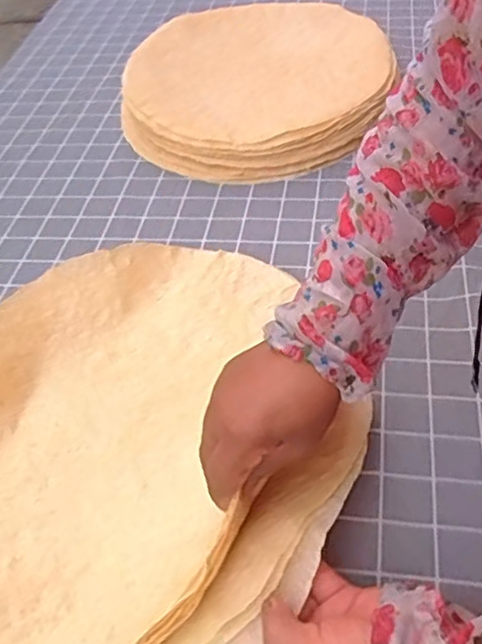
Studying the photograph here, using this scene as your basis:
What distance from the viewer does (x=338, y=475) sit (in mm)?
460

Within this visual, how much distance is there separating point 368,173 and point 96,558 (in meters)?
0.333

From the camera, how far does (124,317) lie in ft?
2.030

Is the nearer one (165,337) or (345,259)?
(345,259)

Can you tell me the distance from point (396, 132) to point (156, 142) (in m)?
0.440

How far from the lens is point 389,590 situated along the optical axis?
0.388m

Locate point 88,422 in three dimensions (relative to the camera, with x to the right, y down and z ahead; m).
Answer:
(-0.126, 0.078, 0.563)

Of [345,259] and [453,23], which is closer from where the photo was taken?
[453,23]

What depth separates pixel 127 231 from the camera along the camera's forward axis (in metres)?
0.713

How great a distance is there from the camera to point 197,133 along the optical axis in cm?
72.5

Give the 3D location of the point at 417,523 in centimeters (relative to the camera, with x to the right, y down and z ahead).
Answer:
(13.2, 14.4, 48.4)

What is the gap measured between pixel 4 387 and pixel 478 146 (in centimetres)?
43.7

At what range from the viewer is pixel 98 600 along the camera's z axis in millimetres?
473

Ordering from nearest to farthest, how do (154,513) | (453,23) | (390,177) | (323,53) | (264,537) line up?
1. (453,23)
2. (390,177)
3. (264,537)
4. (154,513)
5. (323,53)

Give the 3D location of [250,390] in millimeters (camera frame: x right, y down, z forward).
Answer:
(7, 39, 404)

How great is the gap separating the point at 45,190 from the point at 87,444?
0.363m

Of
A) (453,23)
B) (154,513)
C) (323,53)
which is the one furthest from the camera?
(323,53)

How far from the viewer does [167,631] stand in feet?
1.367

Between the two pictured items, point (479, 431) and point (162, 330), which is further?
point (162, 330)

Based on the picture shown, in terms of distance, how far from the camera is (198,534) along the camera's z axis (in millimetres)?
472

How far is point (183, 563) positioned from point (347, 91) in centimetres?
55.2

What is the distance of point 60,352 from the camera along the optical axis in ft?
1.978

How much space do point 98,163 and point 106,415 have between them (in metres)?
0.371
